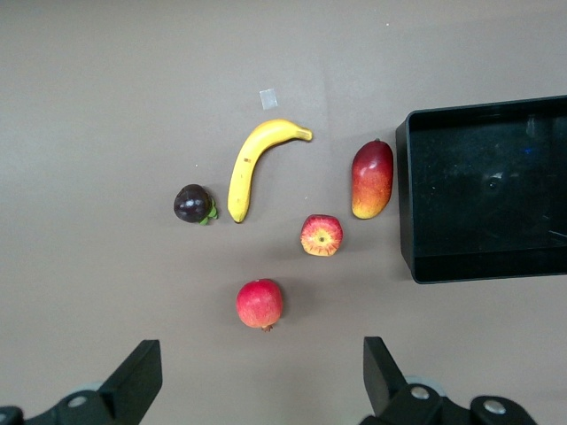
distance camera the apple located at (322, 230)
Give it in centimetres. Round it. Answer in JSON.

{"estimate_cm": 52}

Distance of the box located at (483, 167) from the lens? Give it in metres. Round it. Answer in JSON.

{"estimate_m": 0.55}

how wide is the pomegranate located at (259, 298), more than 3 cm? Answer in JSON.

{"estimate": true}

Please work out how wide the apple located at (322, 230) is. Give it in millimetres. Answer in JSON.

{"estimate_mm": 63}

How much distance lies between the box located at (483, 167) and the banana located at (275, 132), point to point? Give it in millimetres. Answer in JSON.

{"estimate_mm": 337}

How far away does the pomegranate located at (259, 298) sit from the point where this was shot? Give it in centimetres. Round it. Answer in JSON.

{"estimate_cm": 54}

